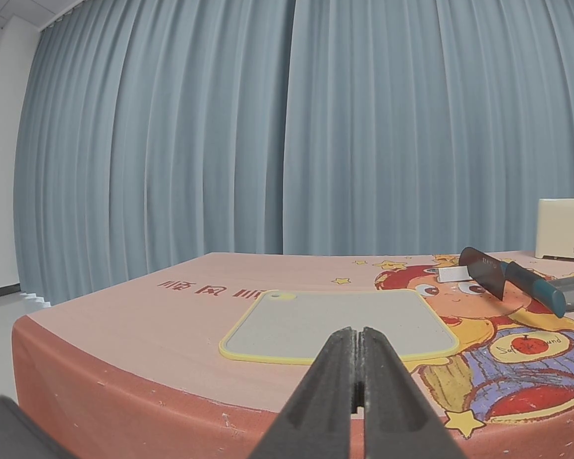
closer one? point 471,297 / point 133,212 Closer: point 471,297
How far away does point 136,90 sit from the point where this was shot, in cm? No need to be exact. About 145 cm.
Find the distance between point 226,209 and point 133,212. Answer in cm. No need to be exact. About 68 cm, straight-line.
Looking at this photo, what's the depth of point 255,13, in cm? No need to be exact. The camera is 118 cm from point 255,13.
